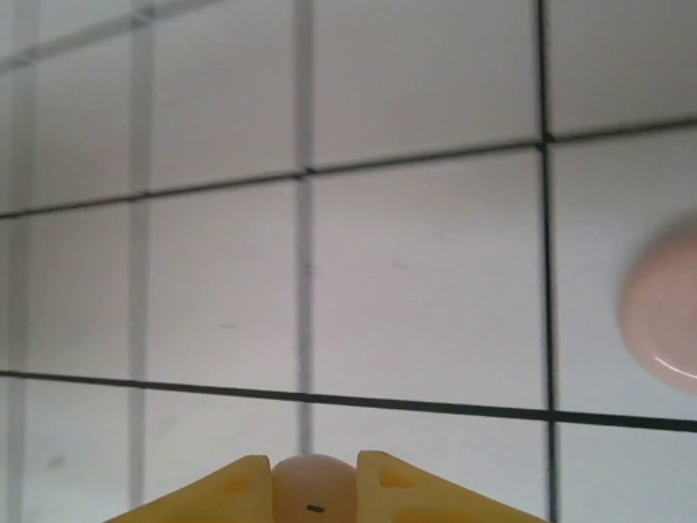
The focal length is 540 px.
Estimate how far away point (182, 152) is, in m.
0.276
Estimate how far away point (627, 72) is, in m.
0.185
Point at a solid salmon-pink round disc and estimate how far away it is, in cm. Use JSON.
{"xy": [678, 291], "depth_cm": 16.7}
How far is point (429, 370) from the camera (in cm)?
21.3
